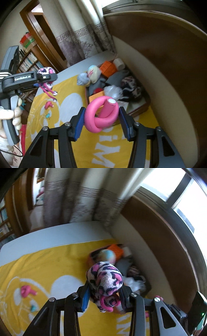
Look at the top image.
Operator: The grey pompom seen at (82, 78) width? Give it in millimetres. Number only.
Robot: 45
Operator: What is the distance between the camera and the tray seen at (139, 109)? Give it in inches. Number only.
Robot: 7.2
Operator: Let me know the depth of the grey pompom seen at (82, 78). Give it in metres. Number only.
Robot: 0.258
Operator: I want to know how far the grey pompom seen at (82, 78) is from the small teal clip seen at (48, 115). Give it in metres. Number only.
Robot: 0.297
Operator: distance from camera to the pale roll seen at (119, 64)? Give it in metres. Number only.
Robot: 0.287
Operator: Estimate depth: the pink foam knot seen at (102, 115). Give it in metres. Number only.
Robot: 0.110
